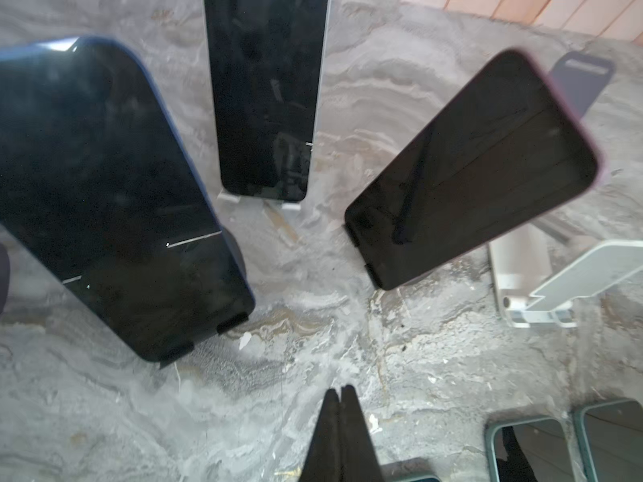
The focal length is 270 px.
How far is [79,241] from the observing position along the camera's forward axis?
0.125m

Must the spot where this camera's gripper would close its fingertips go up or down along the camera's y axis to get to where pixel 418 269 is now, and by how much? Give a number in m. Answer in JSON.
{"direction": "up", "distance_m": 0.035}

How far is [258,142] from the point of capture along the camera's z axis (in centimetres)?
20.6

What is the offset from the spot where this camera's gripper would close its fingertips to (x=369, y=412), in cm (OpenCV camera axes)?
(3.3, 7.3, 11.6)

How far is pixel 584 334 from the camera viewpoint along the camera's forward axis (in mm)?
250

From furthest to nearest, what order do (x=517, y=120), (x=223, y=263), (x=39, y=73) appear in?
(x=223, y=263), (x=517, y=120), (x=39, y=73)

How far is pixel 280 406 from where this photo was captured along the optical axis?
20.3 cm

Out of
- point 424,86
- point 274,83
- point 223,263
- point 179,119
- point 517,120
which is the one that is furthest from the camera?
point 424,86

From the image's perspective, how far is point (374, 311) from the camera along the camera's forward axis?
231 millimetres

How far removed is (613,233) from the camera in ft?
0.952

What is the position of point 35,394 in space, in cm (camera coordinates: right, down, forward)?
(-19.0, 9.5, 19.0)

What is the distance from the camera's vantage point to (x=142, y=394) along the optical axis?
196 mm

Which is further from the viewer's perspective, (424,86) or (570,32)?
(570,32)

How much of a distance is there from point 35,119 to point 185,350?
0.128 meters

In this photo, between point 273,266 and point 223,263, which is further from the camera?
point 273,266

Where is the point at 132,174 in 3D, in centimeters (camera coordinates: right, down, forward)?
(-8.0, -2.6, 12.2)

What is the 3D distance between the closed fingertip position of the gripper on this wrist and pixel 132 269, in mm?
117

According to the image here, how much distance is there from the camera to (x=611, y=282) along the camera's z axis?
0.657ft

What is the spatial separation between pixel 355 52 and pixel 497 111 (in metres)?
0.239

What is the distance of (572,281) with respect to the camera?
0.644 ft

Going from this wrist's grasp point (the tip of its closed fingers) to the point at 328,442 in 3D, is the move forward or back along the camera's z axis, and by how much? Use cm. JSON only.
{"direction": "back", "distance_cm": 2.5}

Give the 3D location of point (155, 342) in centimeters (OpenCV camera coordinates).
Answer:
(-9.7, 5.6, 16.4)

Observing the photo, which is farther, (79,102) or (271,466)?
(271,466)

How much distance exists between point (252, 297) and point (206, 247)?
4.6 centimetres

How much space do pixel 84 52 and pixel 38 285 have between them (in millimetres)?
186

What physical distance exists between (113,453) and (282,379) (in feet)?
0.378

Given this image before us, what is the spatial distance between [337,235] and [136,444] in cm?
20.2
